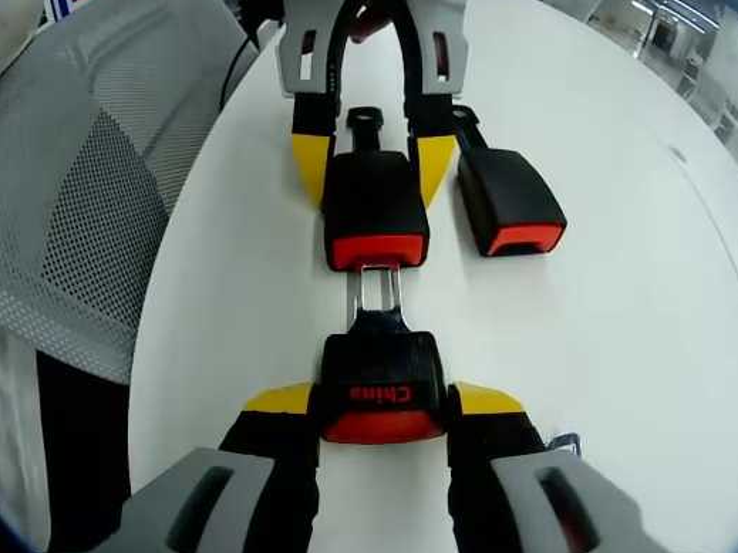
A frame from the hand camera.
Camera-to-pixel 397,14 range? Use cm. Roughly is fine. about 11 centimeters
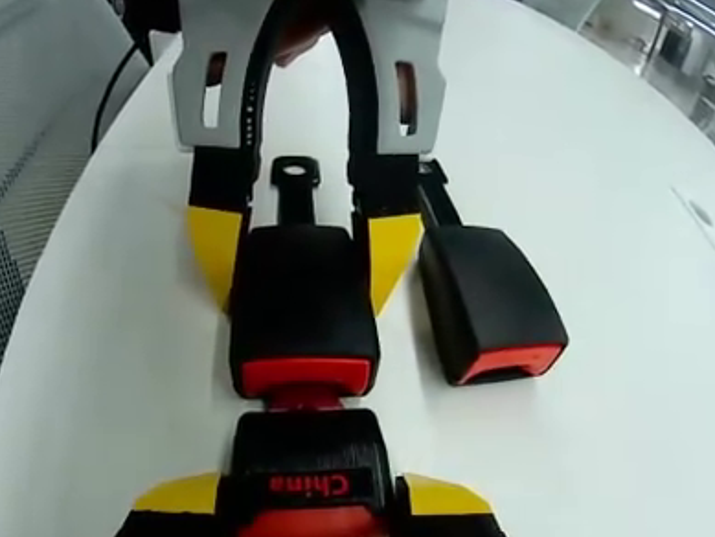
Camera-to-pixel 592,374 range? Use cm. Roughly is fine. about 17 centimeters
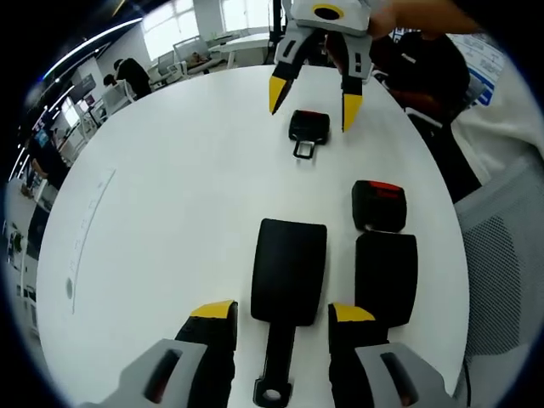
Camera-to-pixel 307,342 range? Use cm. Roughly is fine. about 11 centimeters
